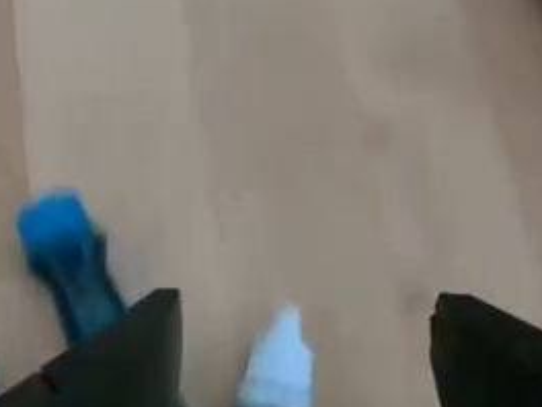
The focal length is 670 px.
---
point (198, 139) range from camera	17.4 centimetres
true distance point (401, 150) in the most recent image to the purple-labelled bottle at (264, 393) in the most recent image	8.2 centimetres
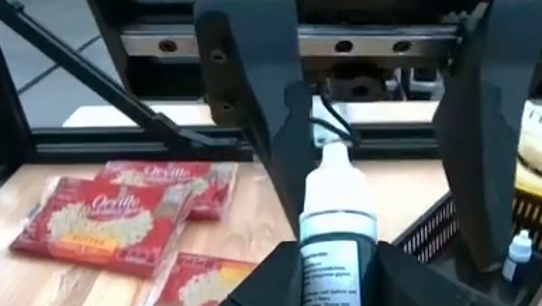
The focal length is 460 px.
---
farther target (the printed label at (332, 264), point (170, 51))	point (170, 51)
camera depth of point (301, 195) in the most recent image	11.7 centimetres
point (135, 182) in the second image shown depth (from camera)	52.5 centimetres
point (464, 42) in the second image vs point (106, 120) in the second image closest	point (464, 42) in the second image
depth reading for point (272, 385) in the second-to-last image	14.4 centimetres
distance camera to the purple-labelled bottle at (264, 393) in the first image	14.4 centimetres
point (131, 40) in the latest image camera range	15.7 centimetres
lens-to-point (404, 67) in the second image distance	16.9 centimetres
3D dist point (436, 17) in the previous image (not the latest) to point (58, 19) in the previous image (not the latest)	11.5 centimetres
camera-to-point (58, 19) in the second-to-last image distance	17.5 centimetres
